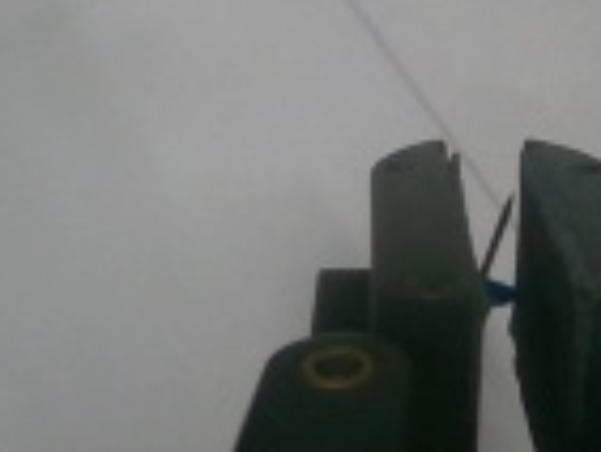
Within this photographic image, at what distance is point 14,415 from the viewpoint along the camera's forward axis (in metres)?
0.143

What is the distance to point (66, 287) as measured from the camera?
150 mm

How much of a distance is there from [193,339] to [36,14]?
69mm

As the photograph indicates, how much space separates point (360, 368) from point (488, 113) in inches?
3.31

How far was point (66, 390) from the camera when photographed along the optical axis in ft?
0.470

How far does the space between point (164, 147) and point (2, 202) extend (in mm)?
28

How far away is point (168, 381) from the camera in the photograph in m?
0.141

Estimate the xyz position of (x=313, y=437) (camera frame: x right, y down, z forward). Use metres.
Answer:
(0.001, 0.014, 0.065)

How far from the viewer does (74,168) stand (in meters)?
0.157

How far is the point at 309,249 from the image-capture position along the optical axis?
0.144m

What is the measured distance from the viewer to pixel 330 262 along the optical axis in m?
0.143

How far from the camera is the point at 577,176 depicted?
9.5cm

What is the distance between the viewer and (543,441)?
85 millimetres

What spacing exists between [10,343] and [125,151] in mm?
35

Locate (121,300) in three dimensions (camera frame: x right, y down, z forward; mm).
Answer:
(-27, 11, 147)

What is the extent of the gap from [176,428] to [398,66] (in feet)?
0.220

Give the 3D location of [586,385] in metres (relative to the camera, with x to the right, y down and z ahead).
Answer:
(0.023, 0.013, 0.075)
